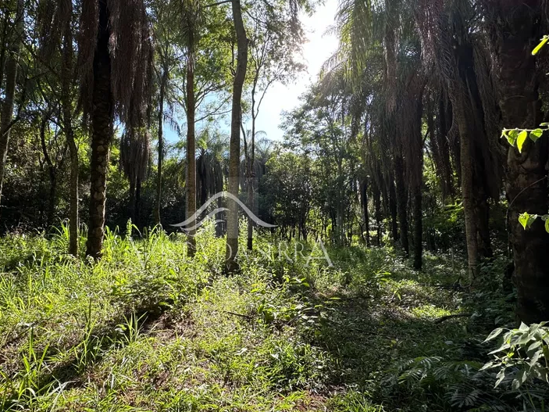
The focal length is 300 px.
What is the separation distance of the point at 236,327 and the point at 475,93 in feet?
25.0

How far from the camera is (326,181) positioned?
19.9 metres

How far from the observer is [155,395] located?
2.02 meters

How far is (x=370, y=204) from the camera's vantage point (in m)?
30.8

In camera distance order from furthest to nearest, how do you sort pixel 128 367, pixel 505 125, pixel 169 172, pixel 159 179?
pixel 169 172 > pixel 159 179 > pixel 505 125 > pixel 128 367

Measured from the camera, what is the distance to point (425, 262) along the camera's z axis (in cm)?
1198

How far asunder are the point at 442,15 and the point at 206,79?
25.4 ft

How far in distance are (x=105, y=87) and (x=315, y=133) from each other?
47.7 ft

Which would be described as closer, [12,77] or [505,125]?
[505,125]

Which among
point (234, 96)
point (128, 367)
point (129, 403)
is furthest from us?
point (234, 96)

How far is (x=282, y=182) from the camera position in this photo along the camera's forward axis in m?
24.6

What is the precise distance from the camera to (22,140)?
12.0 meters

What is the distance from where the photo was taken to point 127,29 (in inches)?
188

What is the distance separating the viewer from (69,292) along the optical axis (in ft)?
10.5

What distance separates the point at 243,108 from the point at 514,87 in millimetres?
10867

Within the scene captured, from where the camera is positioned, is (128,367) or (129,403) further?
(128,367)

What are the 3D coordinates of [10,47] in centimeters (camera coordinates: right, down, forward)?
(-614, -367, 635)

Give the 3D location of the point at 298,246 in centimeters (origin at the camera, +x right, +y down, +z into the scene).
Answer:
(68, 137, 1006)

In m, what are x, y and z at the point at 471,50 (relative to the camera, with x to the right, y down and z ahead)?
(4.14, -3.33, 7.51)

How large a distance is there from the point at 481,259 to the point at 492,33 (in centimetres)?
518

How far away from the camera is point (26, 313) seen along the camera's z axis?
8.76ft

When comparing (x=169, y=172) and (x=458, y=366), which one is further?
(x=169, y=172)

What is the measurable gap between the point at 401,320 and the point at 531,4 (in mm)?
3844
